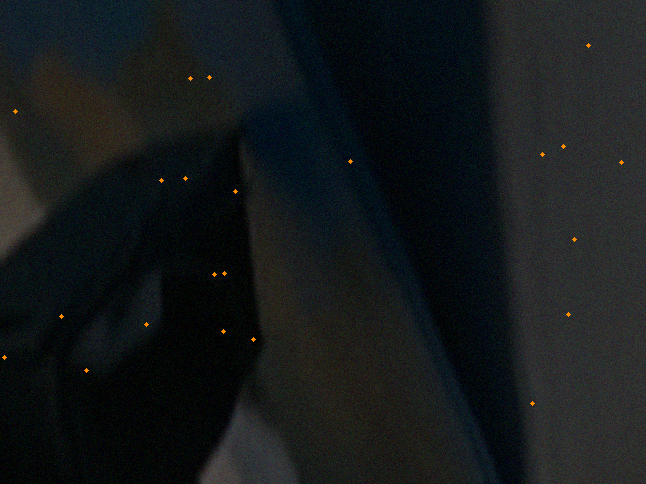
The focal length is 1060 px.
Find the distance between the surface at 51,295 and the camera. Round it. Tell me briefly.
Its depth is about 3 in.
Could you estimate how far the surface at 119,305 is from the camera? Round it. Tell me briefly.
Estimated at 3 in.
